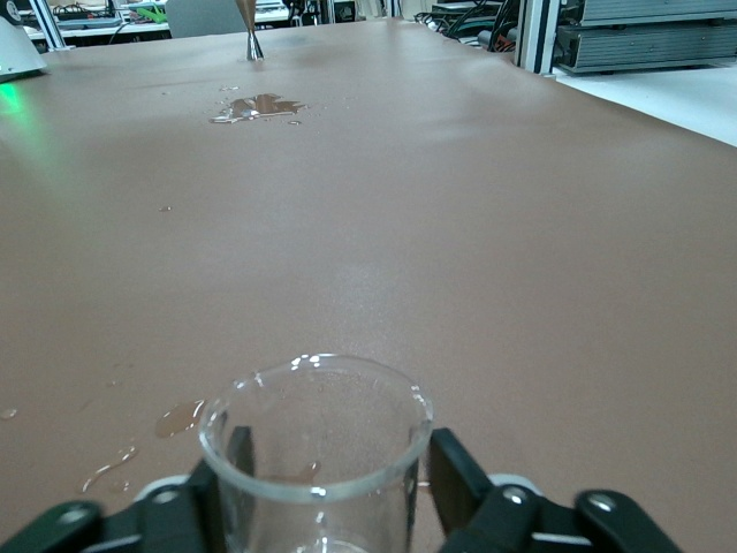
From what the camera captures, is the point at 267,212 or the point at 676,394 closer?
the point at 676,394

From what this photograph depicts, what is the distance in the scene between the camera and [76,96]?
0.770 meters

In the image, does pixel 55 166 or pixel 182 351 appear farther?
pixel 55 166

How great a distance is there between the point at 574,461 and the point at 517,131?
36.7cm

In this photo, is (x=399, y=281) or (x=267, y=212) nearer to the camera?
(x=399, y=281)

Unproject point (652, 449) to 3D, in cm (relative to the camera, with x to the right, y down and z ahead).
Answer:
(9.8, 6.0, 15.4)

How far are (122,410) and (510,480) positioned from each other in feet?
0.508

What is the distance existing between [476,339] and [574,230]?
123mm

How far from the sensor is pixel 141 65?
41.19 inches

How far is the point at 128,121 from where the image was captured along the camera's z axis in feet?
1.957

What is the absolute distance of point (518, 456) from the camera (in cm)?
15.5

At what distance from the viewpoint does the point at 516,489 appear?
0.129 m

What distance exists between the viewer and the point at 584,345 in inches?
7.77

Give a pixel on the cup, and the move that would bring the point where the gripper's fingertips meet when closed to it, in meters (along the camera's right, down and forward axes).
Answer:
(313,444), offset (-0.009, -0.003, -0.011)

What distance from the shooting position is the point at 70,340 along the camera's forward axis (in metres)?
0.224

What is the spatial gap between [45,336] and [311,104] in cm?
46.6

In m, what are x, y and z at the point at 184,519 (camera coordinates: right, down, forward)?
(-0.042, 0.054, 0.099)

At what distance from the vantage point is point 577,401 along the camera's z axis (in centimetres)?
17.3

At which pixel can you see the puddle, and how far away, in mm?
(259, 108), 602 mm
